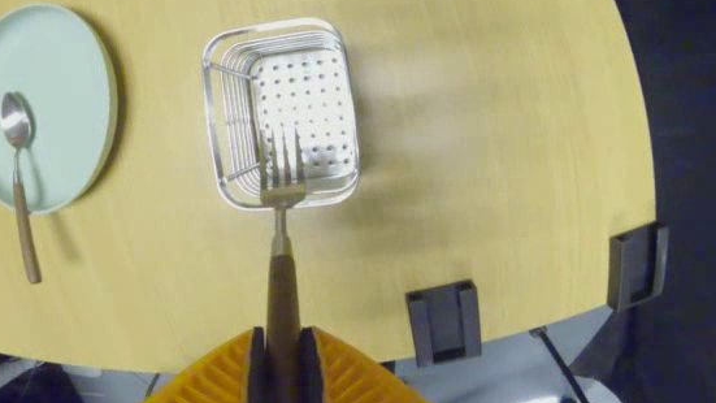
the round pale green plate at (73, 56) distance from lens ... 26.9 cm
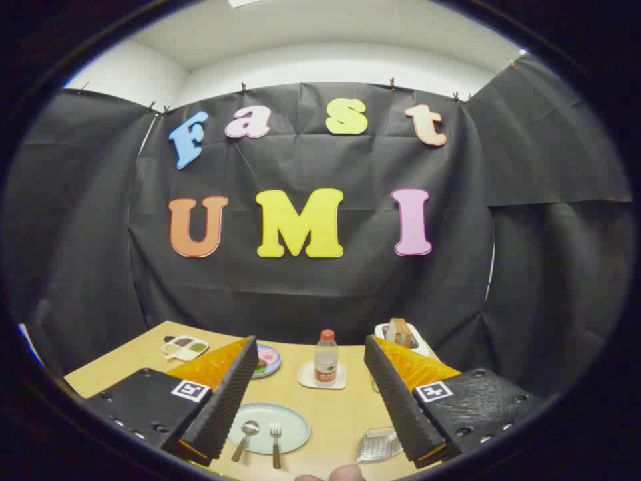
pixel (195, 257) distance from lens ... 82.7 cm
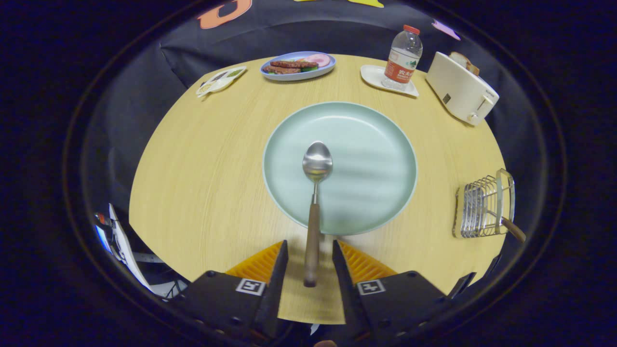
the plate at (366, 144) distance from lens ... 20.9 cm
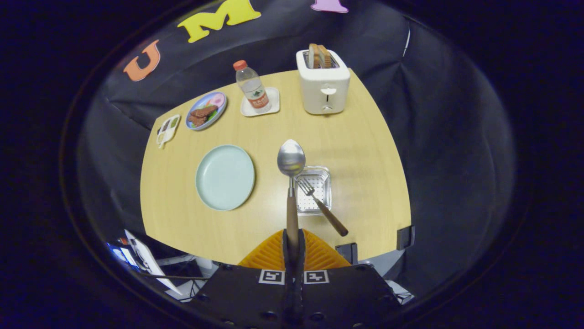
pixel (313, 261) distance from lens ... 7.7 cm
